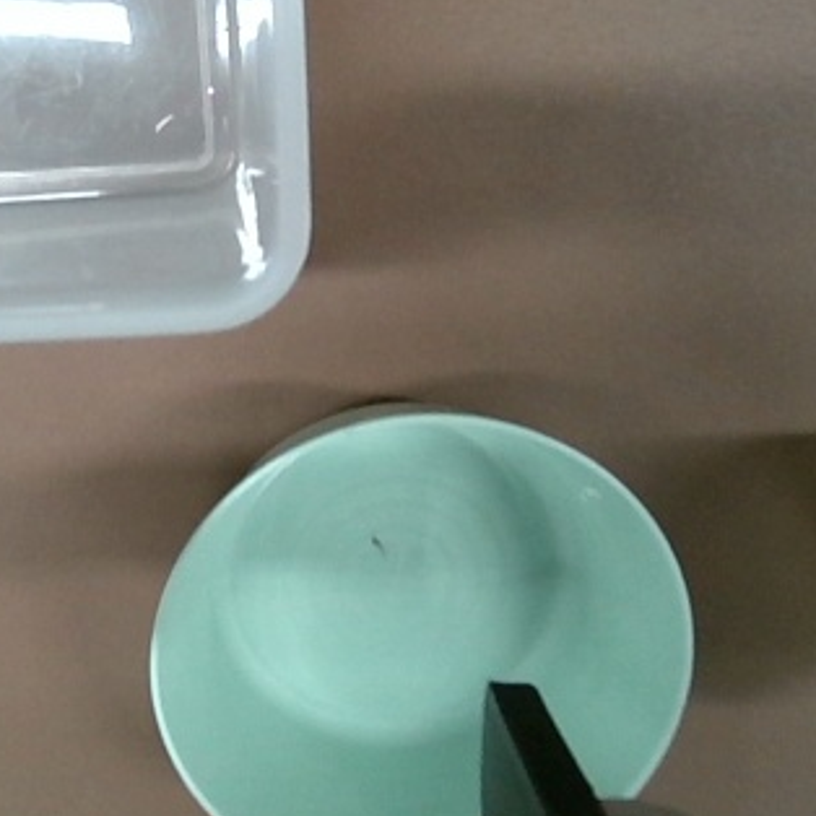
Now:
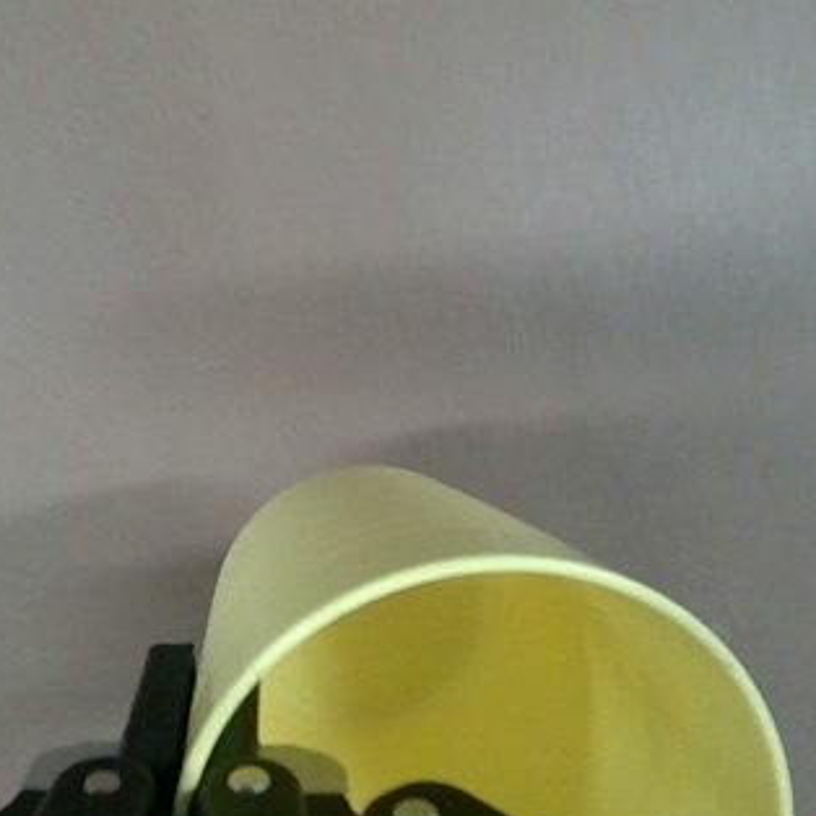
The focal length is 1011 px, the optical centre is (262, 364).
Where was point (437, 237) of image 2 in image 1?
out of view
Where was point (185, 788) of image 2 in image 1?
on the gripper
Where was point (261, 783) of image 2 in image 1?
on the gripper
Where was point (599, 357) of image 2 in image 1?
out of view
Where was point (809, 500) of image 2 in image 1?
out of view
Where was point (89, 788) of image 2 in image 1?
on the gripper
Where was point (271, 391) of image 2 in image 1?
out of view
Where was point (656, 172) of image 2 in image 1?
out of view
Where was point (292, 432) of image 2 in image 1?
out of view
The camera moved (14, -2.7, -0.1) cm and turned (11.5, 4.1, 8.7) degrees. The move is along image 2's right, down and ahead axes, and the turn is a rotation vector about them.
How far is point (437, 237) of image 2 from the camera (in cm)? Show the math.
Same point in image 1: out of view, so can't triangulate
Estimated depth ≈ 25.8 cm
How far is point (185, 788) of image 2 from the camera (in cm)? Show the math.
Same point in image 1: it moves with the camera, so can't triangulate
Estimated depth ≈ 12.4 cm
